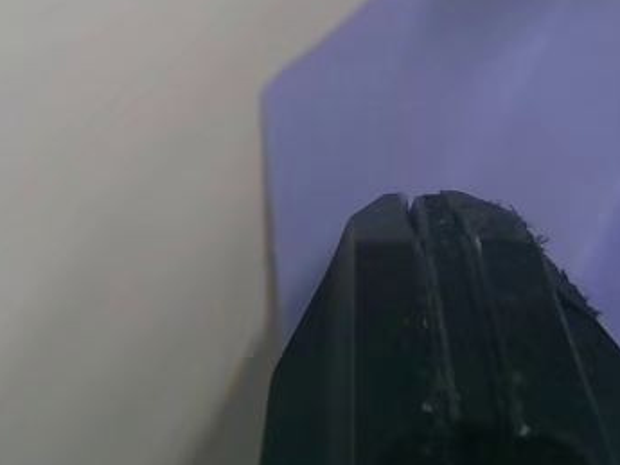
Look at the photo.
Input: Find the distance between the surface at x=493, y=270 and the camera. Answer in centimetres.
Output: 6.8 cm.
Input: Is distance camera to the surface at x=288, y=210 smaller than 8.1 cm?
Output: No.
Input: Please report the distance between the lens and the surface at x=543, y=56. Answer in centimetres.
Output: 12.8 cm.
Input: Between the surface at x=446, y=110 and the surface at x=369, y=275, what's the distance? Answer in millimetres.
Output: 61 mm.
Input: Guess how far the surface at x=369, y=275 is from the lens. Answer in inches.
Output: 2.7 in.
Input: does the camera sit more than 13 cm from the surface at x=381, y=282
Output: No.
